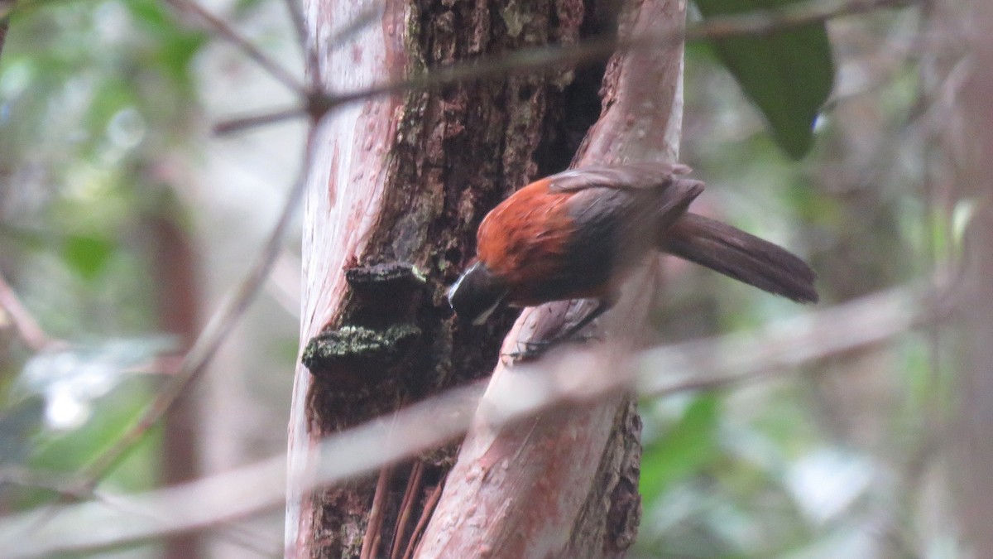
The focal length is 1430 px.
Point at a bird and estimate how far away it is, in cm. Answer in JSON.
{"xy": [607, 241], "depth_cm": 76.9}
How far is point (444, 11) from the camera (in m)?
0.69
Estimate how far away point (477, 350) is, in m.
0.70
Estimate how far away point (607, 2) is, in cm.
70.7
